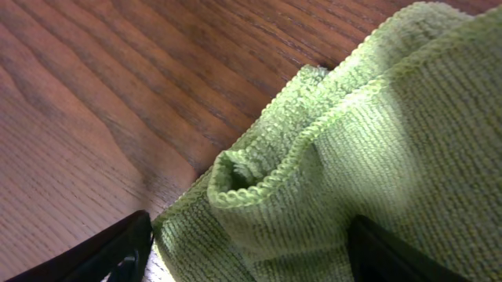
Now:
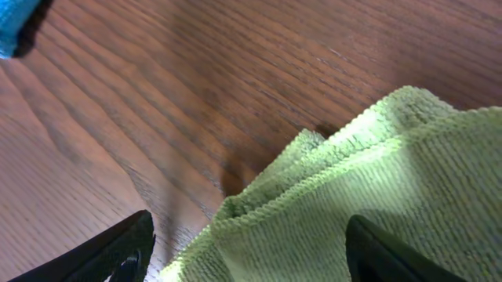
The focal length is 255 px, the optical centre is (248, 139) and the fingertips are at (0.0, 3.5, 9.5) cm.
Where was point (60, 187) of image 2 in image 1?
[30, 143]
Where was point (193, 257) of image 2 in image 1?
[178, 210]
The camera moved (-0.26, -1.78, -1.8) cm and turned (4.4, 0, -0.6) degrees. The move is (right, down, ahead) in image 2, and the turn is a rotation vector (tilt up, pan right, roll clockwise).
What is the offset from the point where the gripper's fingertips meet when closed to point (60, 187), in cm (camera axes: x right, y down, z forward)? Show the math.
In image 1: (30, 143)
Lens distortion: small
With the camera's turn undone = (30, 143) rotated by (-4.4, 0, 0.6) degrees = (29, 160)
Disparity in x = 29 - 60 = -31 px
Pixels from centre = 29 - 248 = -219 px
Depth = (focal length * move right - pixels from centre * move ahead) / disparity = (255 * (-0.26) - (-219) * (-1.8)) / (-31) = (-66.3 - 394.2) / (-31) = -460.5 / (-31) = 14.9 cm
Right of the camera ~ -11.2 cm
Down from the camera ~ 2.8 cm
Offset = (right, down, depth) - fingertips = (-11.2, 2.8, 14.9) - (0.0, 3.5, 9.5) = (-11.2, -0.7, 5.4) cm
Between the fingers? no
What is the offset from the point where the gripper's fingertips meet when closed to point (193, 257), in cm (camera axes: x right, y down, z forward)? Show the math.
In image 1: (178, 210)
Lens distortion: small
With the camera's turn undone = (178, 210) rotated by (-4.4, 0, 0.6) degrees = (175, 231)
Disparity in y = 231 - 257 = -26 px
Pixels from centre = 231 - 139 = 92 px
Depth = (focal length * move down - pixels from centre * move ahead) / disparity = (255 * (-1.78) - 92 * (-1.8)) / (-26) = (-453.9 - (-165.6)) / (-26) = -288.3 / (-26) = 11.1 cm
Right of the camera = (x - centre x) * depth / focal length = (193 - 248) * 11.1 / 255 = -2.4 cm
Down from the camera = (y - centre y) * depth / focal length = (257 - 139) * 11.1 / 255 = 5.1 cm
Offset = (right, down, depth) - fingertips = (-2.4, 5.1, 11.1) - (0.0, 3.5, 9.5) = (-2.4, 1.6, 1.6) cm
Between the fingers? no
